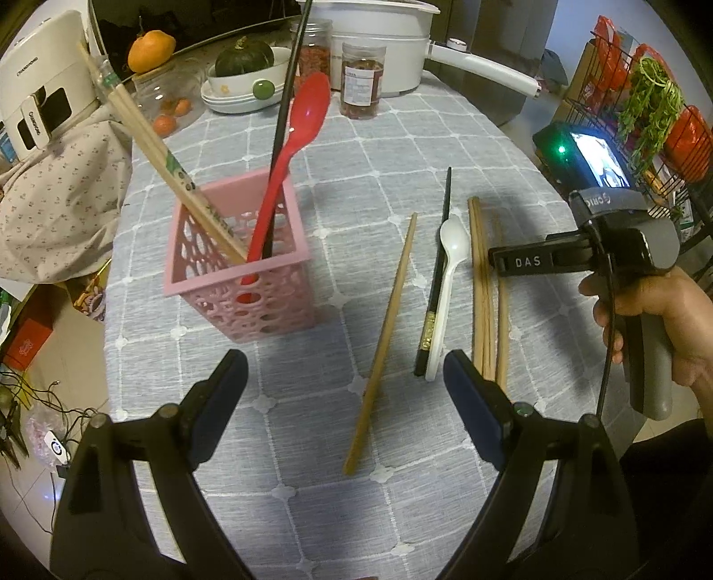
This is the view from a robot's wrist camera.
does pixel column 302, row 437 sit closer to the lens than pixel column 211, row 152 does
Return a boolean.
true
does pixel column 214, row 470 sit closer to the lens than pixel column 443, row 69 does
Return a boolean.
true
does pixel column 457, row 458 sit closer to the lens than pixel column 553, row 211 does
Return a boolean.
true
depth of pixel column 307, row 197
In cm, please.
about 27.0 centimeters
what is distance between pixel column 307, row 197 and pixel column 443, row 69
In cm, please.
about 52.7 centimeters
